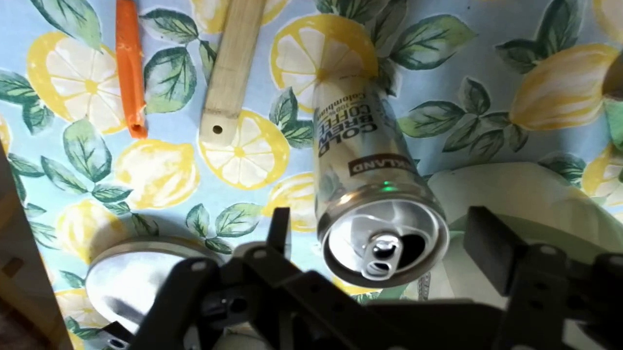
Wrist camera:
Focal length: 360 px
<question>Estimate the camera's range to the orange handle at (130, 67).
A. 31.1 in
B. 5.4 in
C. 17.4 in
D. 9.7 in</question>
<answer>D</answer>
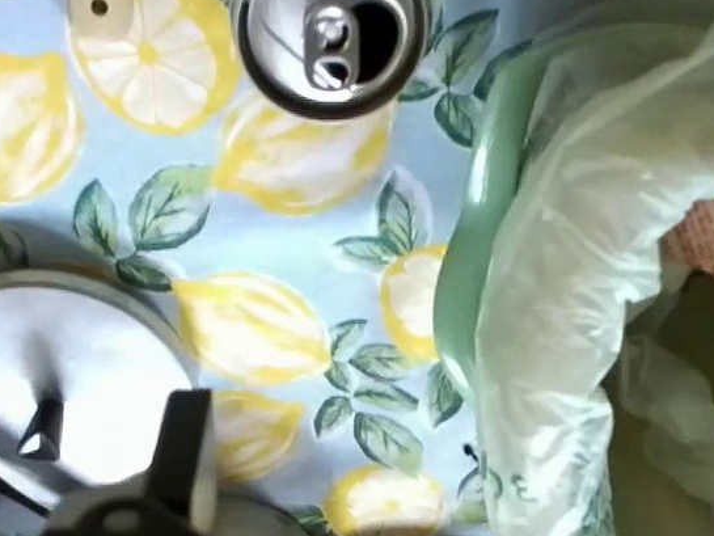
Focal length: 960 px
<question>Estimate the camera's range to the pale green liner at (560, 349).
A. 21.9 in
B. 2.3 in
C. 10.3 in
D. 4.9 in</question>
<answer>C</answer>
